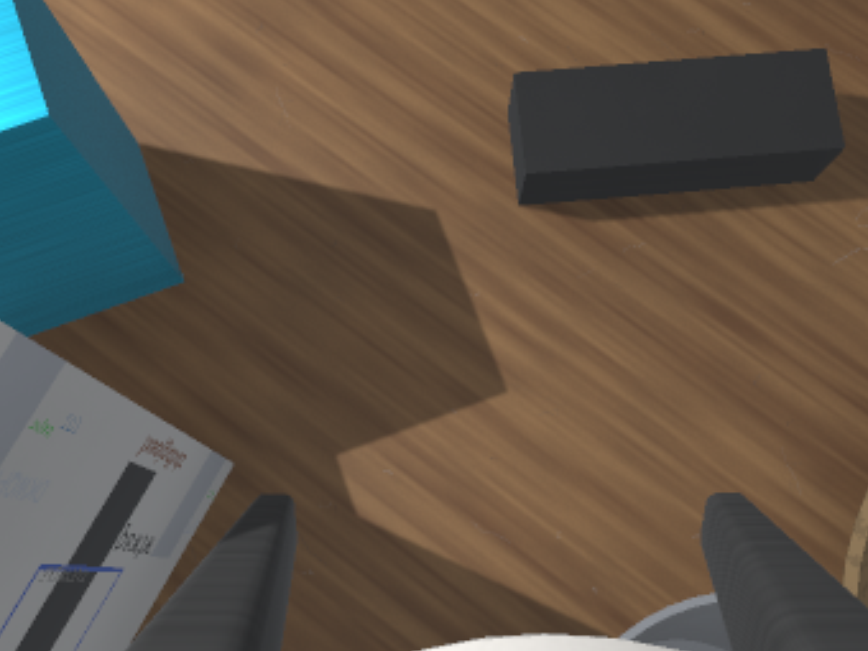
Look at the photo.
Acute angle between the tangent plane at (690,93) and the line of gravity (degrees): 90
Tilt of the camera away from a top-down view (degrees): 14
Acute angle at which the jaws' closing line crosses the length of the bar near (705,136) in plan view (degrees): 5
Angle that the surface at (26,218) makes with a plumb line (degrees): 0
